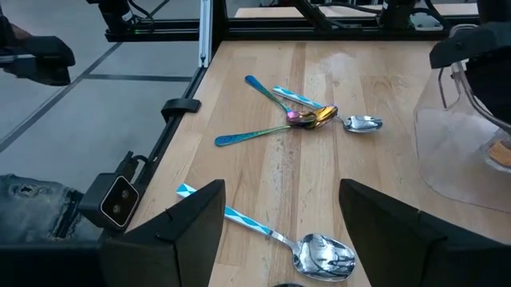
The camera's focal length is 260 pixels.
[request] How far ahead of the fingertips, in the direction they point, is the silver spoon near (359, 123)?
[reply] Approx. 23.8 centimeters.
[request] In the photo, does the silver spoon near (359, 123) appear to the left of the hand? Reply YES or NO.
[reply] NO
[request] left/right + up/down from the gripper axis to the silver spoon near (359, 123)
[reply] Right by 12.7 centimeters; down by 3.9 centimeters.
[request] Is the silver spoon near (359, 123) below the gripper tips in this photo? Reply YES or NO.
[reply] NO.
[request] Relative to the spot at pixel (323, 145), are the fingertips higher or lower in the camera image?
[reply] Lower.
